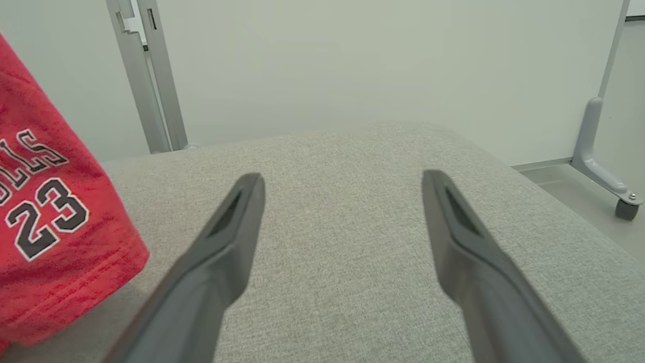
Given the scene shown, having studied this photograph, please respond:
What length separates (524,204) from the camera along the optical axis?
0.378m

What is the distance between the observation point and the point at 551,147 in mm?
1001

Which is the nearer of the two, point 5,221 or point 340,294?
point 5,221

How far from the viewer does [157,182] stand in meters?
0.416

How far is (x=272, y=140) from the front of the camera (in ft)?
1.669

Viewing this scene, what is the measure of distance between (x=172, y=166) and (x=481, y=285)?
0.434 meters

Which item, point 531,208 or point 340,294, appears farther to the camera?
point 531,208

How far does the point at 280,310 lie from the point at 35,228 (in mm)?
150

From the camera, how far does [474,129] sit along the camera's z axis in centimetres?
92.7

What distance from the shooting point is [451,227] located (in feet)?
0.279

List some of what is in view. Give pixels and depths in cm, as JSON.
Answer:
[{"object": "grey post", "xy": [131, 16], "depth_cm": 66.9}]

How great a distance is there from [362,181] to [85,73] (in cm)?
57.7

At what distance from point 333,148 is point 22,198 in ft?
1.057

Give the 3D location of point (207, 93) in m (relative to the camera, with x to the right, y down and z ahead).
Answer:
(-0.223, -0.172, 0.767)

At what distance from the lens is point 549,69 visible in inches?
34.75

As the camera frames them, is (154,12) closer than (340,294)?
No

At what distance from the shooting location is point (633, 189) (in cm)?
103.0

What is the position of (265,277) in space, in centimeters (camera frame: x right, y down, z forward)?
(-4.1, 7.0, 29.5)
